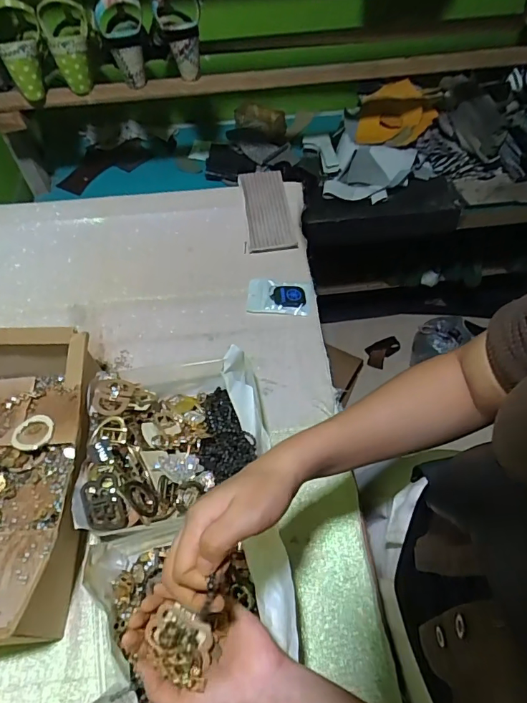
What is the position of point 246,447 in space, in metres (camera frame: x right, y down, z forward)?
(-0.020, 0.115, 0.550)

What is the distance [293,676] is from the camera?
1.084ft

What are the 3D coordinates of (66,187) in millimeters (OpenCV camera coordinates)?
(-457, -381, 1062)

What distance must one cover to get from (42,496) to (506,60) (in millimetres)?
1075

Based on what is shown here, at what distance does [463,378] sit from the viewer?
37.9cm

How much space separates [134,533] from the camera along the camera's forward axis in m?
0.475

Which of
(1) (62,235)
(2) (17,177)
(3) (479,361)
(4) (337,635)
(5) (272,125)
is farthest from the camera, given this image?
(5) (272,125)

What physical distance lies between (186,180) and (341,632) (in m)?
0.958

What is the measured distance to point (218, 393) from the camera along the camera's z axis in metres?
0.601

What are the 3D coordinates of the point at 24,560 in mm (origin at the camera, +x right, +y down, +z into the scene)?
(-261, 228, 500)

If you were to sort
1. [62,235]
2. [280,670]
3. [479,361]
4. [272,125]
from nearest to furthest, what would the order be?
[280,670] < [479,361] < [62,235] < [272,125]

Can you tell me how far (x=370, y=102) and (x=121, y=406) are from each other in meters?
0.870

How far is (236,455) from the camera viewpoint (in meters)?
0.531

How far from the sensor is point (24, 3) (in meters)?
0.740

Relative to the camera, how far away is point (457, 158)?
1.002 m

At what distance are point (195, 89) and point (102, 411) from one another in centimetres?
64.1

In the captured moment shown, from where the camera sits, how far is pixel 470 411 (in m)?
0.391

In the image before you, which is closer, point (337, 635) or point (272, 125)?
point (337, 635)

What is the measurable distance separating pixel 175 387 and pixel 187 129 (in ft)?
2.624

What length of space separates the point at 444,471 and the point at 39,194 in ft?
3.439

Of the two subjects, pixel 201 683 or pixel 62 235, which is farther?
pixel 62 235

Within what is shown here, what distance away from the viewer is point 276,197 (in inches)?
31.37

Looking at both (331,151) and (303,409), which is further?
(331,151)
